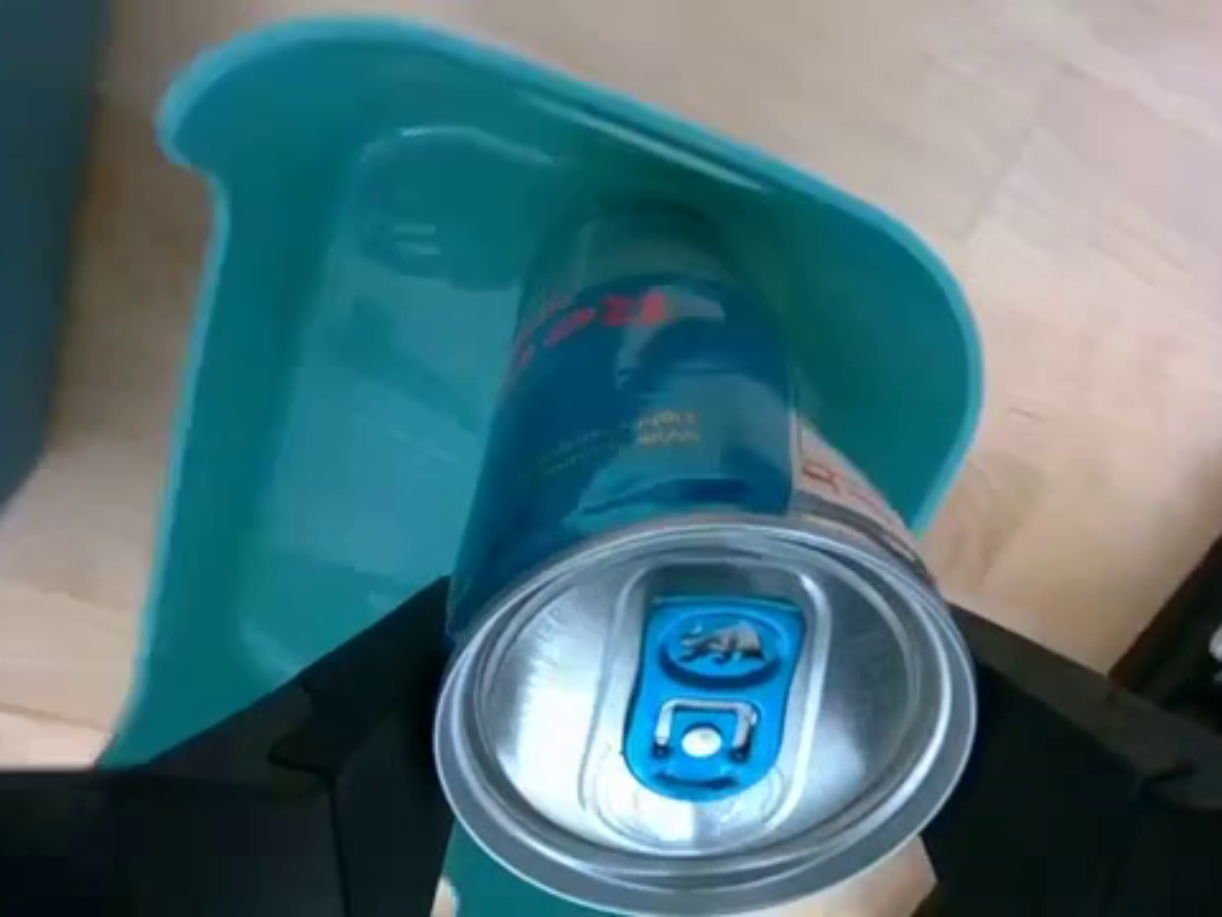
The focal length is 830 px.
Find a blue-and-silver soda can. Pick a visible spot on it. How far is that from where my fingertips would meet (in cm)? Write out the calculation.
Where the fingertips would meet: pixel (681, 605), depth ≈ 10.9 cm
Blue-and-silver soda can: pixel (709, 701), depth ≈ 7.7 cm
Ahead = object depth − fingertip depth = 7.7 − 10.9 = -3.2 cm
Right of the fingertips ≈ 0.0 cm
Down from the fingertips ≈ 0.4 cm
Total distance = √(ahead² + right² + down²) = √((-3.2)² + 0.0² + 0.4²) = 3.2 cm
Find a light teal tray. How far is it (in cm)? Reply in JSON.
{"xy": [398, 151], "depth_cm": 19.0}
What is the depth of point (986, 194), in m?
0.21
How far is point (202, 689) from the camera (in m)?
0.23
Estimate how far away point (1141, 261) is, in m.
0.22
